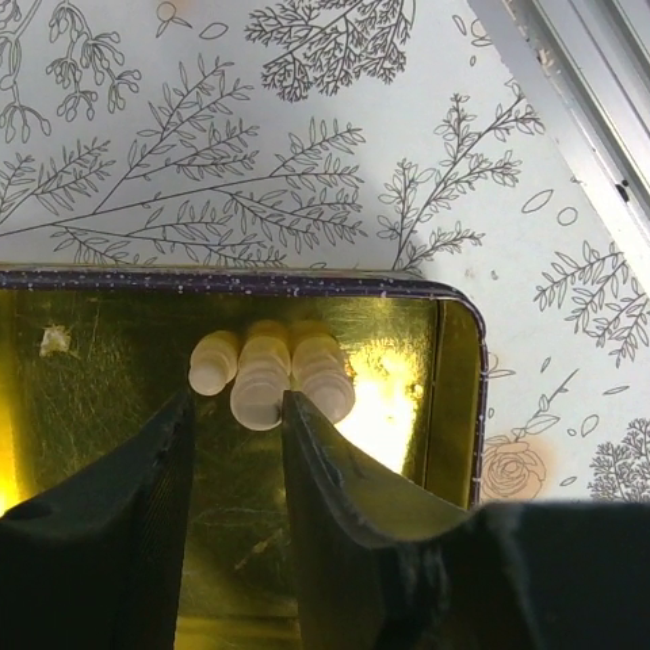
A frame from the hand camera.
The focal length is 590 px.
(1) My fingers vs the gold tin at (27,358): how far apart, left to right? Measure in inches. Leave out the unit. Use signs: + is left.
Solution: 3.0
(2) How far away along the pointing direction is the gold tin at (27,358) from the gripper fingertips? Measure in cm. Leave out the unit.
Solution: 4.4
